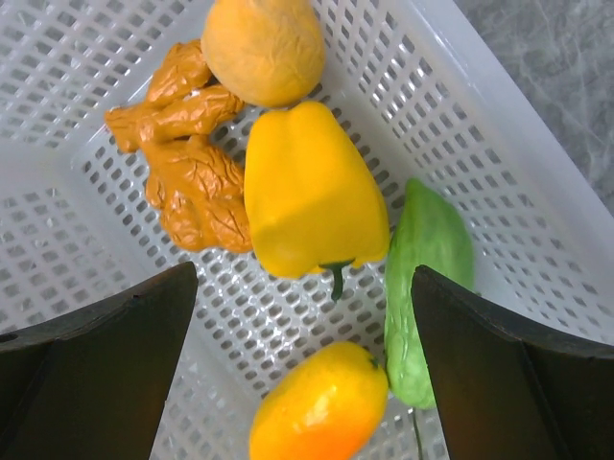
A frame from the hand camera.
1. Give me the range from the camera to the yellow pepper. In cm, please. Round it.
18
